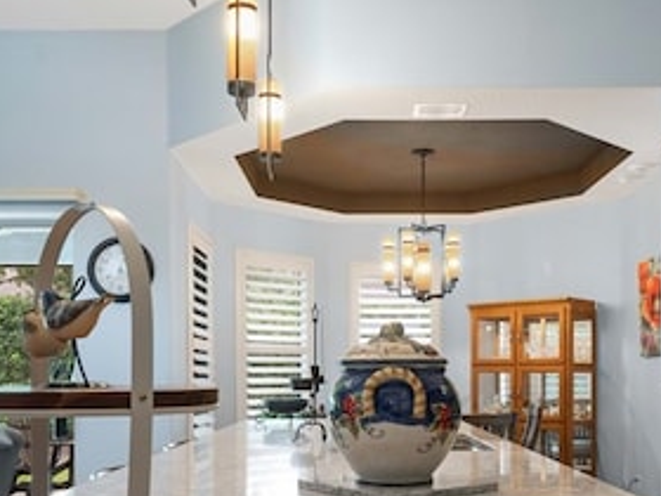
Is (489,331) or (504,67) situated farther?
(489,331)

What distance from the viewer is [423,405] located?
3.69 feet

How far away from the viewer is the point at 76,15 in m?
5.04

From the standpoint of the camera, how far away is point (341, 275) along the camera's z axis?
295 inches

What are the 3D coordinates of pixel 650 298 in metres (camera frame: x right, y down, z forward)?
(2.23, 0.37, 5.50)

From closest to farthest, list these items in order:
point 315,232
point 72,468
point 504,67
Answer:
point 504,67 < point 72,468 < point 315,232

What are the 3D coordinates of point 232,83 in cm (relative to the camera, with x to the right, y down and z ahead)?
(-29, -48, 246)

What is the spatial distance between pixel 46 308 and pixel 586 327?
238 inches

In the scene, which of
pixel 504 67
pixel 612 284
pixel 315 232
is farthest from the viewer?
pixel 315 232

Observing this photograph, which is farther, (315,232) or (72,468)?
(315,232)

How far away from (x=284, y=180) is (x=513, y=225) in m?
2.10

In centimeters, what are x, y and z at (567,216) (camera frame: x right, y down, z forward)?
(200, -25, 673)

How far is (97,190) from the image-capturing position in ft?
16.7

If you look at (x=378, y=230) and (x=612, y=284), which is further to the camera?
(x=378, y=230)

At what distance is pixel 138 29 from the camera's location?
520 centimetres

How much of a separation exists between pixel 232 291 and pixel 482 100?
308cm

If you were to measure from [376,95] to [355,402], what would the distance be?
3.25m

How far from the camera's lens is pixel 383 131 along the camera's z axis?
223 inches

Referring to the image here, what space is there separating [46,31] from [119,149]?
884mm

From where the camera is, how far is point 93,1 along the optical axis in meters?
4.85

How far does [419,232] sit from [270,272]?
170cm

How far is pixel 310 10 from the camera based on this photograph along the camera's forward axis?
4.29 metres

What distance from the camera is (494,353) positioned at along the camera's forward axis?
685 cm
